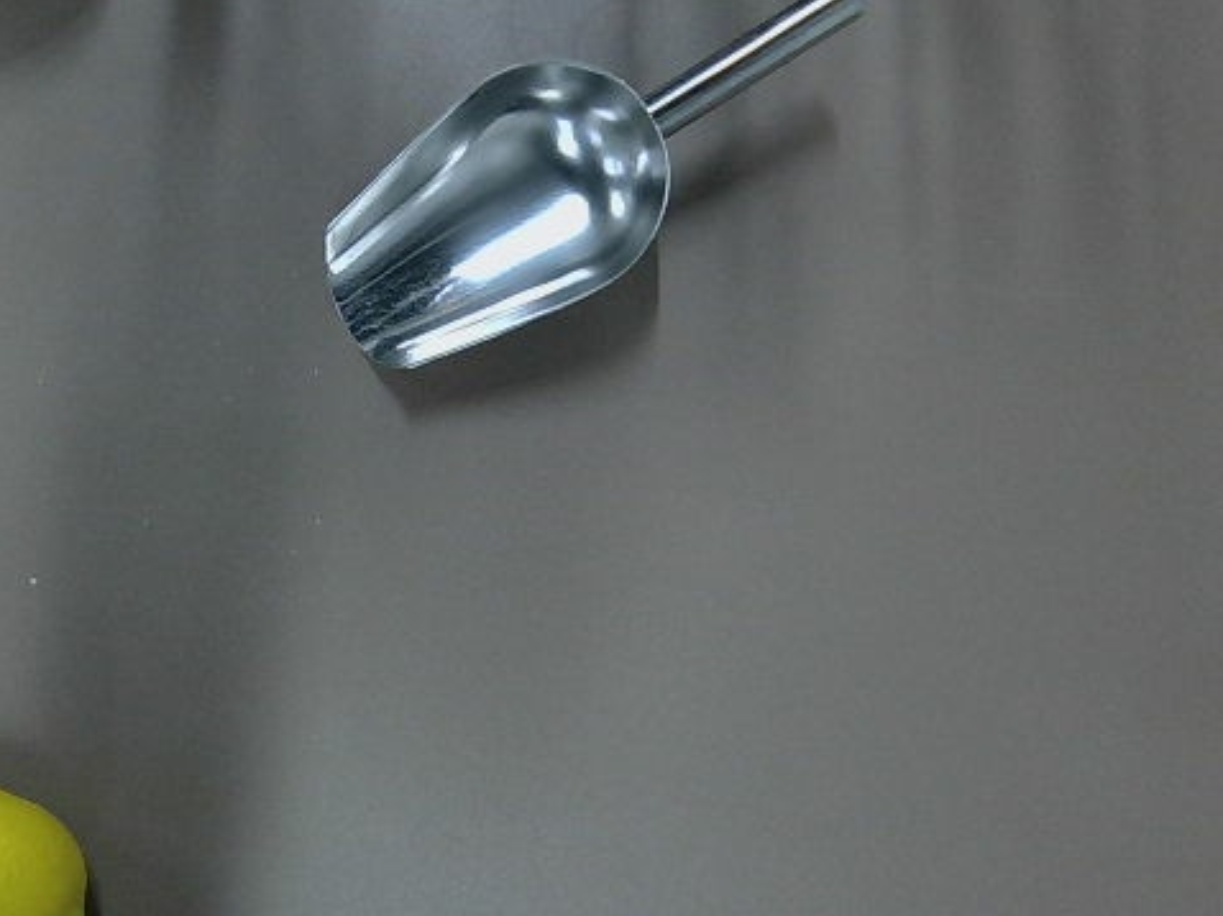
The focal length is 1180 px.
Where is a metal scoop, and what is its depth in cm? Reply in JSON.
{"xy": [528, 198], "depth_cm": 47.6}
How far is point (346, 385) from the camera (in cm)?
49.6
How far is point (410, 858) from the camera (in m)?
0.47
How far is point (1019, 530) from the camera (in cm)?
48.8
